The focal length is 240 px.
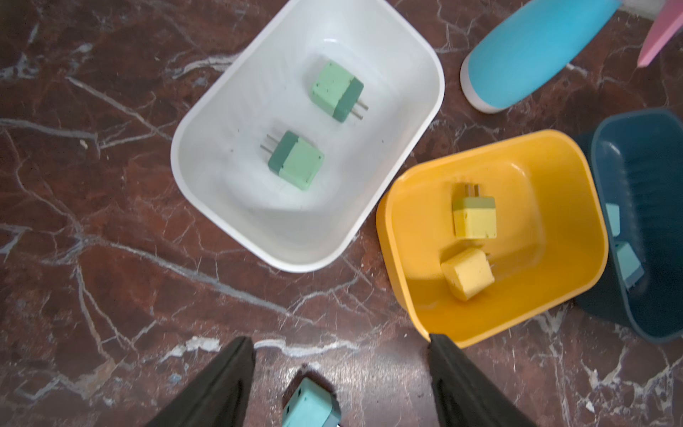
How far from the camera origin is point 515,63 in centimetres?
24.9

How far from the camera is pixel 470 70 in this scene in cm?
29.6

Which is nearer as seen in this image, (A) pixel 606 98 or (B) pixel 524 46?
(B) pixel 524 46

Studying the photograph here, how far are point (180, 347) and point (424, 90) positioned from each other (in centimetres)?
34.5

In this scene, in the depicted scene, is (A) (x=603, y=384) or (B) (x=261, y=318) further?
(A) (x=603, y=384)

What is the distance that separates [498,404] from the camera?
61mm

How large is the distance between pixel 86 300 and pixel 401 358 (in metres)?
0.321

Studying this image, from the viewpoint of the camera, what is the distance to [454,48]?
1.041ft

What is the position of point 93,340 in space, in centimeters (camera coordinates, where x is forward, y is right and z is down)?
(22.0, -22.9, 11.1)

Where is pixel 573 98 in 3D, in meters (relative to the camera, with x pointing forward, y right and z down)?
(0.351, 0.343, -0.157)

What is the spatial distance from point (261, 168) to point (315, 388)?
21.9cm

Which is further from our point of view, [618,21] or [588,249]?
[618,21]

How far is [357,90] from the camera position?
10.11 inches

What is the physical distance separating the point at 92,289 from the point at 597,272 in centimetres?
50.7

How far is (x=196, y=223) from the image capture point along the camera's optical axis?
24.4 centimetres

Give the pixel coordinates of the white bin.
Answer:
(288,254)

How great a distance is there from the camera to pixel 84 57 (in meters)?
0.236

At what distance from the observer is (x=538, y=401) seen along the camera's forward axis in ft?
1.001
